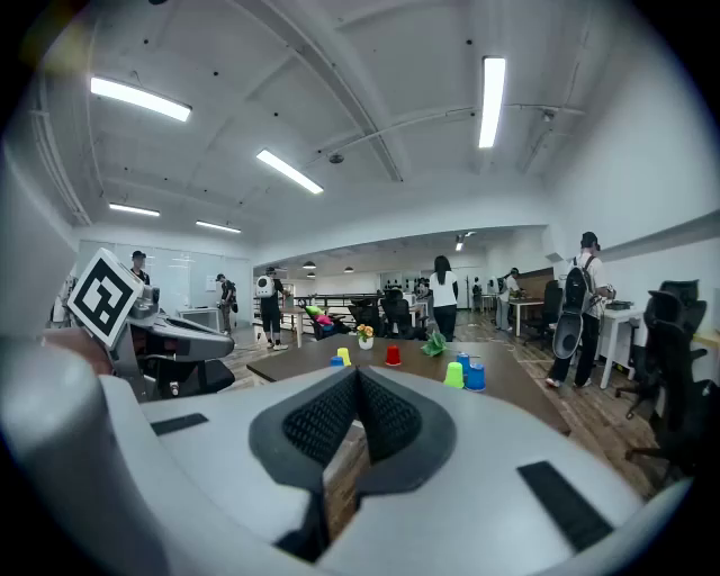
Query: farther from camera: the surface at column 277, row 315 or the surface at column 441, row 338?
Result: The surface at column 277, row 315
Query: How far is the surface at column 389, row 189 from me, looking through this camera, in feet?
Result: 10.8 feet
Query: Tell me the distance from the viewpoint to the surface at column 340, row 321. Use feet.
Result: 9.6 feet
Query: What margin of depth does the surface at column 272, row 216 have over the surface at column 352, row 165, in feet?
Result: 6.1 feet
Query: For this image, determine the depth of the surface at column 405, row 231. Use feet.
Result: 10.3 feet
